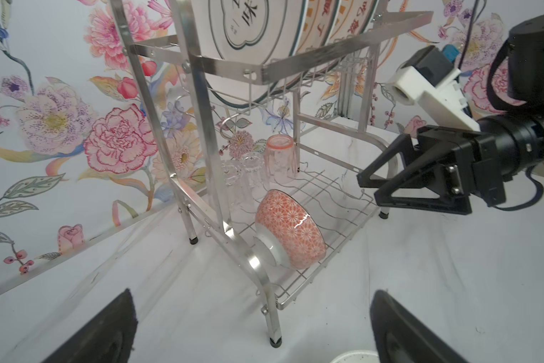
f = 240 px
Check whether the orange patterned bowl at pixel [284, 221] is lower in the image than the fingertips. no
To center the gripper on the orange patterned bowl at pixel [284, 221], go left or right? right
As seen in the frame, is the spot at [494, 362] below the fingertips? yes
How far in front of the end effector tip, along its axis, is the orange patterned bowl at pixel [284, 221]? 18.1 centimeters
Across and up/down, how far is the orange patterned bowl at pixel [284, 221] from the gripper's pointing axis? right by 4.2 centimeters, then down by 10.4 centimeters
